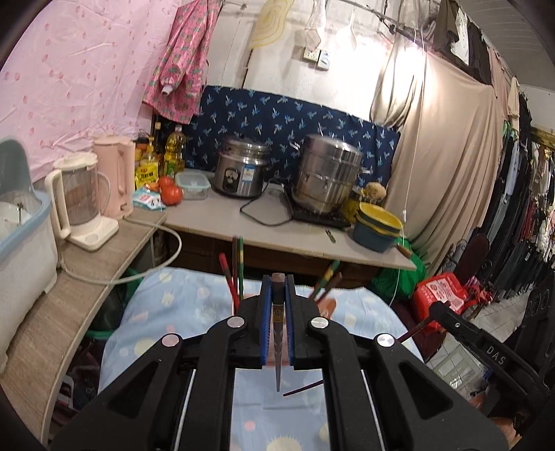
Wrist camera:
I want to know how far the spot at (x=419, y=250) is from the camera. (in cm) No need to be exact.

127 cm

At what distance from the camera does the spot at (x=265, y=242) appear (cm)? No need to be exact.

71 cm

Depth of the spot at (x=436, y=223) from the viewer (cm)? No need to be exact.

113 cm

